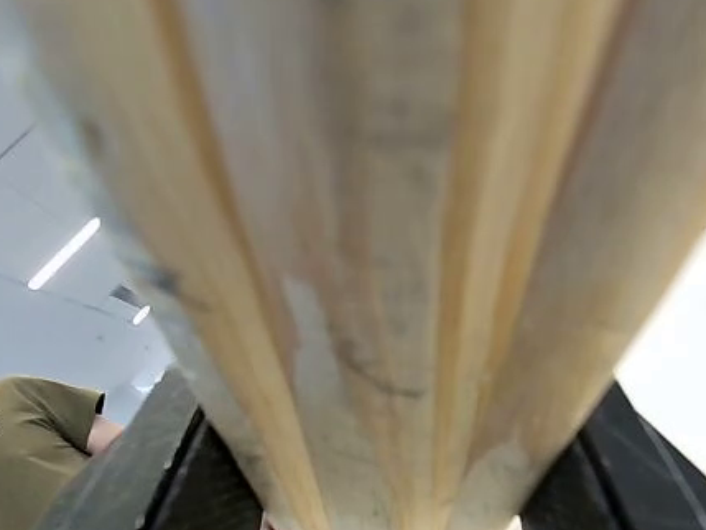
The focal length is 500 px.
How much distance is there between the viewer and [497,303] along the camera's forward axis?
0.050m

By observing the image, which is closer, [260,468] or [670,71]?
[670,71]

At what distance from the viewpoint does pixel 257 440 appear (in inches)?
2.51

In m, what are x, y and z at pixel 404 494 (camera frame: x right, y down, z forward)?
(0.007, 0.032, 0.067)

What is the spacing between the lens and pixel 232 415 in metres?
0.062

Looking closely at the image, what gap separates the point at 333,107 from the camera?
41 millimetres

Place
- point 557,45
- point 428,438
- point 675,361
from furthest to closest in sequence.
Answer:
1. point 675,361
2. point 428,438
3. point 557,45

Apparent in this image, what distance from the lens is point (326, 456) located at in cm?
6.3

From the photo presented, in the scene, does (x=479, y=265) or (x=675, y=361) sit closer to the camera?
(x=479, y=265)

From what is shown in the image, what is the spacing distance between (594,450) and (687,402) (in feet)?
1.245

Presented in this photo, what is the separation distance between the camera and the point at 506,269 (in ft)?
0.155

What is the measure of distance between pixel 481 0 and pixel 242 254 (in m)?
0.030

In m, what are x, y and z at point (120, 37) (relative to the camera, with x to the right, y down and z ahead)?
(-0.017, -0.017, 0.040)

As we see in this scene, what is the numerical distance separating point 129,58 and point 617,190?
0.134 feet

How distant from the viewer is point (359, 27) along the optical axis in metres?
0.038

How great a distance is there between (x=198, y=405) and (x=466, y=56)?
5.2cm

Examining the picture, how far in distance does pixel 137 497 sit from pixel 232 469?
0.051ft

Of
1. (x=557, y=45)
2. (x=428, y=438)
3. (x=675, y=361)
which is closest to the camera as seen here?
(x=557, y=45)

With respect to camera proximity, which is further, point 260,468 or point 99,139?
point 260,468

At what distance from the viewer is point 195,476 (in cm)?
6.0

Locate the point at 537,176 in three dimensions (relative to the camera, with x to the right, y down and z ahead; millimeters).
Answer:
(16, -7, 42)

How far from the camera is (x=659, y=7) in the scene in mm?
36

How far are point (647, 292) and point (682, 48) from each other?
0.023 m
